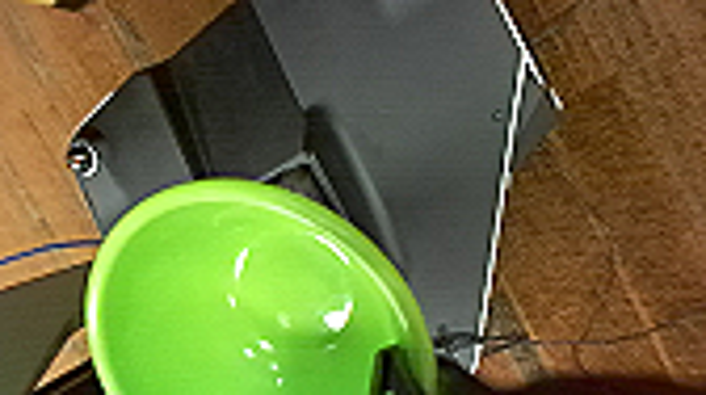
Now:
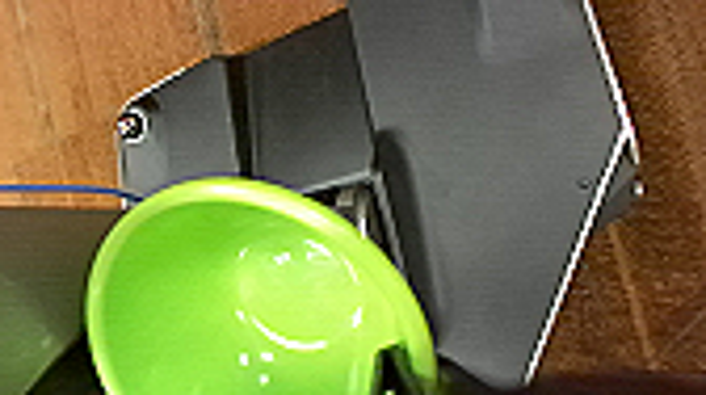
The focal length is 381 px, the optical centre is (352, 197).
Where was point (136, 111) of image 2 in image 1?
[81, 143]
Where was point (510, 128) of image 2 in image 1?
[423, 77]
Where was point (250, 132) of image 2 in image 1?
[193, 136]
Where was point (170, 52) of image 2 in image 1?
[102, 67]
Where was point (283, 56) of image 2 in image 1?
[203, 53]
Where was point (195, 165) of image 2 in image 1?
[151, 181]
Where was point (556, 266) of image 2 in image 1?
[489, 197]
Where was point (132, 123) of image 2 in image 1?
[82, 158]
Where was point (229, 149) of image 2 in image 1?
[177, 158]
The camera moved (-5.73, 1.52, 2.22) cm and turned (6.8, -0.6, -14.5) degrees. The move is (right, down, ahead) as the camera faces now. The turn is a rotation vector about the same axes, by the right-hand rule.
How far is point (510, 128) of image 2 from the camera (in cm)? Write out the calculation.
In image 1: (423, 77)
Lens distortion: small
With the camera's turn undone = (423, 77) rotated by (-6.8, 0.6, 14.5) degrees = (447, 146)
Shift in x = 447 − 510 = -63 px
Pixels from centre = 447 − 352 = 95 px
Depth = (focal length × move right − pixels from centre × move ahead) / shift = (381 × (-5.73) − 95 × 2.22) / (-63) = (-2183.13 − 210.9) / (-63) = -2394.03 / (-63) = 38.0 cm
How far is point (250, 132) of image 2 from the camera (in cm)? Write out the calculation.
In image 1: (193, 136)
Lens distortion: small
With the camera's turn undone = (193, 136) rotated by (-6.8, 0.6, 14.5) degrees = (215, 145)
Shift in x = 215 − 250 = -35 px
Pixels from centre = 215 − 352 = -137 px
Depth = (focal length × move right − pixels from centre × move ahead) / shift = (381 × (-5.73) − (-137) × 2.22) / (-35) = (-2183.13 − (-304.14)) / (-35) = -1878.99 / (-35) = 53.7 cm
